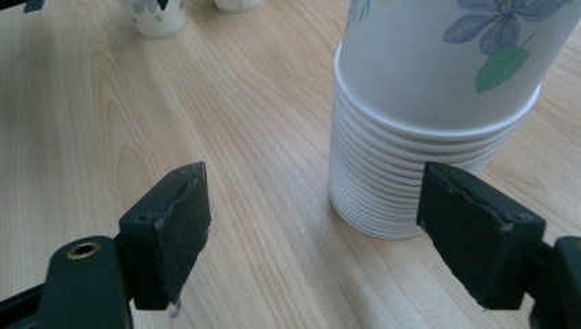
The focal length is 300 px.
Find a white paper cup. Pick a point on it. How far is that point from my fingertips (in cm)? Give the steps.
Where the fingertips would meet: at (313, 181), depth ≈ 11.2 cm
White paper cup: at (158, 23), depth ≈ 29.7 cm
Ahead = object depth - fingertip depth = 29.7 - 11.2 = 18.5 cm
Right of the fingertips ≈ -14.1 cm
Down from the fingertips ≈ -14.7 cm
Distance = √(ahead² + right² + down²) = √(18.5² + (-14.1)² + (-14.7)²) = 27.5 cm
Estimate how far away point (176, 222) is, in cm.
7.2
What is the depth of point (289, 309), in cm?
15.7
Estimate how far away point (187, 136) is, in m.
0.231
